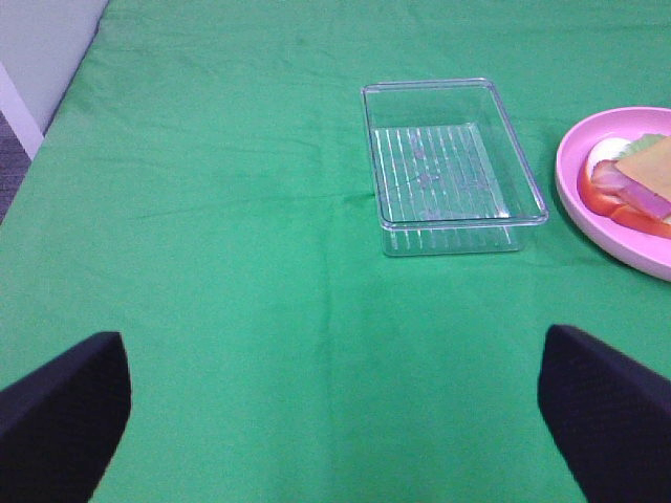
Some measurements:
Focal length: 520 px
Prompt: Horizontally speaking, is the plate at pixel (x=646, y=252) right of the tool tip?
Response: yep

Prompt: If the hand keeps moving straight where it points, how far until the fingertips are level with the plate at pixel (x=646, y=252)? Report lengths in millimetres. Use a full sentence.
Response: Depth-wise, along the approach, the plate at pixel (x=646, y=252) lies in front of the fingers by 298 mm.

